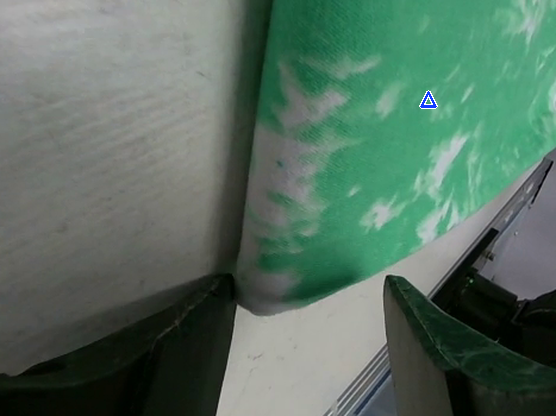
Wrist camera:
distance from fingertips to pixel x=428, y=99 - 70 mm
